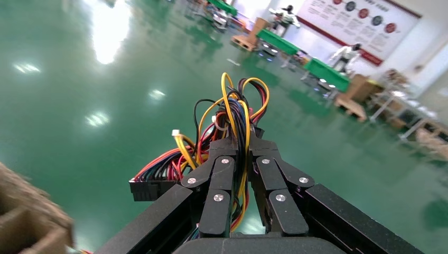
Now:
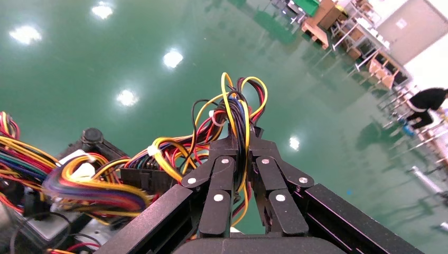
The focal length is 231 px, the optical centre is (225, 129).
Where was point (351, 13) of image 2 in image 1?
[385, 86]
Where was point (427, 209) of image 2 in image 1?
out of view
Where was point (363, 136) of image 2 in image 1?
[424, 218]
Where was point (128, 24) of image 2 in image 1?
[175, 114]
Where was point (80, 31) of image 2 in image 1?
[138, 123]
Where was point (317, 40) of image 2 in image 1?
[352, 114]
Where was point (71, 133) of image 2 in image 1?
[120, 215]
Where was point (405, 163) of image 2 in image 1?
out of view
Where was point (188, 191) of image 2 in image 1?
on the gripper
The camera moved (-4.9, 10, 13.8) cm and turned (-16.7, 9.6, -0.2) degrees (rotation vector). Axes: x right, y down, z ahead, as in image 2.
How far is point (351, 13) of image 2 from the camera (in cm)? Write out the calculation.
In image 1: (385, 86)
Lens distortion: small
Without the rotation = (385, 86) rotated by (16.7, -9.6, 0.2) degrees = (345, 19)
Shift in x = 345 - 351 = -6 px, too small to triangulate
Depth by eye ≈ 631.9 cm
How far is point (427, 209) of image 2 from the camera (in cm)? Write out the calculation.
In image 1: out of view, so can't triangulate
Depth by eye ≈ 342.8 cm
